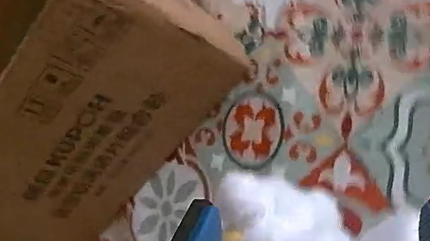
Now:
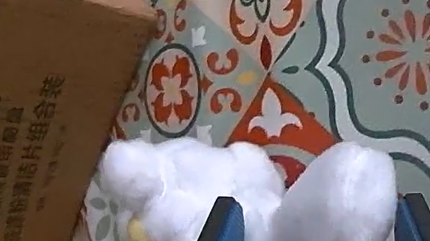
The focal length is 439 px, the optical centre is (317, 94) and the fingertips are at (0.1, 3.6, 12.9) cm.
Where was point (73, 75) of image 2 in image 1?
[172, 96]
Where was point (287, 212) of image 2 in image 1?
out of view
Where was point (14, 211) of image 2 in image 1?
[75, 192]
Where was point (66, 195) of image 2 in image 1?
[121, 189]
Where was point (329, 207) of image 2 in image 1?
out of view
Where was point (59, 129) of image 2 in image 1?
[145, 136]
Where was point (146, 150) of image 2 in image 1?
[254, 181]
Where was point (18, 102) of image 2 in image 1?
[123, 107]
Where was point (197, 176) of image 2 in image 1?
[290, 209]
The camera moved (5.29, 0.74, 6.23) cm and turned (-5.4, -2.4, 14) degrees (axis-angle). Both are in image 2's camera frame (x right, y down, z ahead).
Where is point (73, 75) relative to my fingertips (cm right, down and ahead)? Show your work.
In image 1: (172, 96)
Lens distortion: too large to triangulate
Depth ≈ 21.5 cm
Right of the camera ≈ -13.5 cm
Down from the camera ≈ -1.0 cm
From the fingertips = (right, down, depth) − fingertips = (-13.5, -1.0, 21.5) − (0.1, 3.6, 12.9) = (-13.6, -4.6, 8.6) cm
Between the fingers? no
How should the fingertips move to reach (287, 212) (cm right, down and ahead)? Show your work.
In image 1: out of view, so can't triangulate
Depth ≈ 11.7 cm
Right of the camera = (x − centre x) × depth / focal length = (287 − 317) × 11.7 / 439 = -0.8 cm
Down from the camera = (y − centre y) × depth / focal length = (212 − 94) × 11.7 / 439 = 3.1 cm
From the fingertips = (right, down, depth) − fingertips = (-0.8, 3.1, 11.7) − (0.1, 3.6, 12.9) = (-0.9, -0.5, -1.2) cm
Between the fingers? yes
